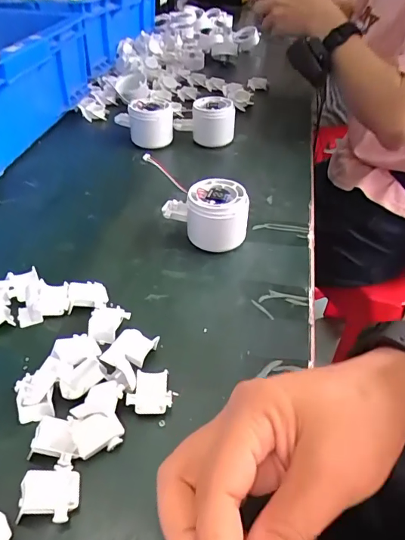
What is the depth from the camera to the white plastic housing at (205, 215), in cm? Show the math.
Edge pixels: (161, 213), (248, 213)
Actual size across the line of sight ≈ 8.5 cm
Size in pixels = 248 − 161 = 87 px
Focal length ≈ 430 px
Distance from the camera = focal length × actual size / size in pixels = 430 × 8.5 / 87 = 42.0 cm
